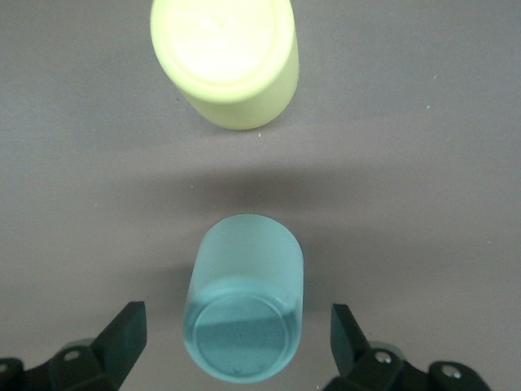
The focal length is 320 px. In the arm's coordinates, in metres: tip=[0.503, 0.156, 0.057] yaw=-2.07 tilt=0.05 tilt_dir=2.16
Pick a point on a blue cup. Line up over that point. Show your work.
Blue cup: pixel (242, 313)
Spot straight below the gripper: (241, 311)
Error right in the image ≈ 0.002 m
Error up in the image ≈ 0.010 m
Image right, in the arm's axes = (cos(yaw), sin(yaw)) = (cos(-2.07), sin(-2.07)) = (-0.479, -0.878)
Image up, in the arm's axes = (-sin(yaw), cos(yaw)) = (0.878, -0.479)
Move = error right * image right + error up * image up = 0.002 * (-0.479, -0.878) + 0.010 * (0.878, -0.479) = (0.008, -0.007) m
Goal = tip + move = (0.503, 0.156) + (0.008, -0.007) = (0.511, 0.149) m
Length of the move = sqrt(0.008^2 + (-0.007)^2) = 0.011 m
Lined up already (within 0.02 m)? 0.011 < 0.02, so yes
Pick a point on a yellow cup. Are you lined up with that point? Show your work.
Yellow cup: pixel (229, 52)
Spot straight below the gripper: (241, 311)
Error right in the image ≈ 0.000 m
Error up in the image ≈ 0.121 m
Image right, in the arm's axes = (cos(yaw), sin(yaw)) = (cos(-2.07), sin(-2.07)) = (-0.479, -0.878)
Image up, in the arm's axes = (-sin(yaw), cos(yaw)) = (0.878, -0.479)
Move = error right * image right + error up * image up = 0.000 * (-0.479, -0.878) + 0.121 * (0.878, -0.479) = (0.106, -0.058) m
Goal = tip + move = (0.503, 0.156) + (0.106, -0.058) = (0.609, 0.098) m
Length of the move = sqrt(0.106^2 + (-0.058)^2) = 0.121 m
Lined up (within 0.02 m)? 0.121 >= 0.02, so no
